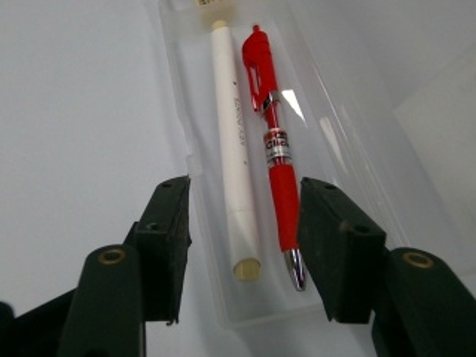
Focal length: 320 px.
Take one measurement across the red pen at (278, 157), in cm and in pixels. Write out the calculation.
Physical size: about 1.1 cm
Endpoints: (267, 160), (290, 155)
Apparent size = sqrt((290 - 267)^2 + (160 - 155)^2) = 24 px
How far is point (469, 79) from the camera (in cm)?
9.7
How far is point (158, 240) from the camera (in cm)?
7.1
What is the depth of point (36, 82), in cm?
20.1
